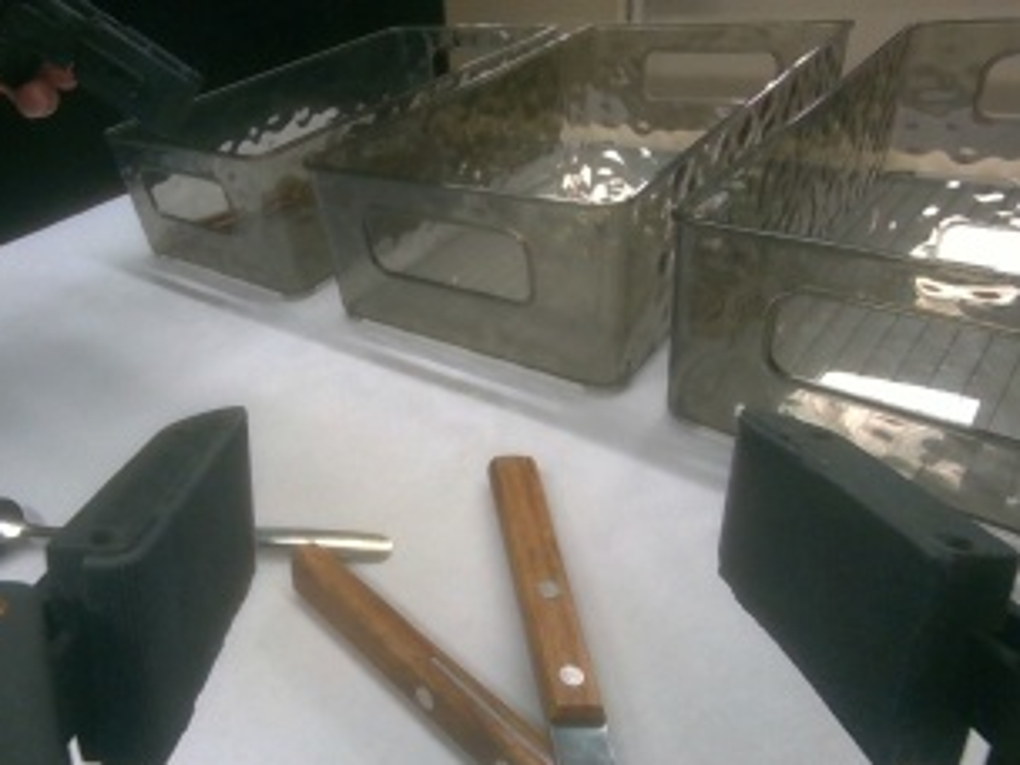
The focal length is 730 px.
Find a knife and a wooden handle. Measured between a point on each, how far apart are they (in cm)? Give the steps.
Knife: at (562, 666), depth ≈ 17.3 cm
Wooden handle: at (508, 746), depth ≈ 16.2 cm
Offset in the image plane ≈ 2.0 cm
Depth offset = 17.3 − 16.2 = 1.1 cm
Distance = √(offset in the image plane² + depth offset²) = √(2.0² + 1.1²) = 2.3 cm
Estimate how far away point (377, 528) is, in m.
0.242
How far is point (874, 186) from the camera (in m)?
0.387
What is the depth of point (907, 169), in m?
0.392
